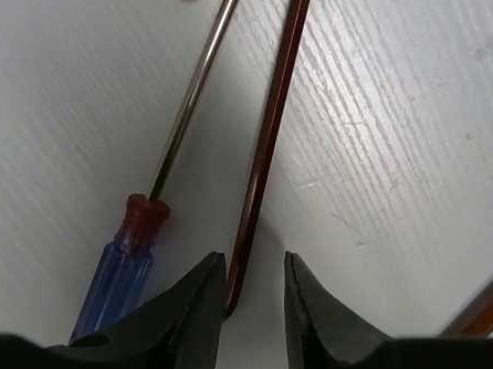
Distance of the reddish-brown hex key located at (270,122) from the lens? Tell me briefly. -> Depth: 147mm.
How far is it from the fingertips to the blue-handled screwdriver located at (118,276)? Answer in a sentence. -> Distance is 48mm.
pointing line of jaws within 20mm of the reddish-brown hex key located at (270,122) -> No.
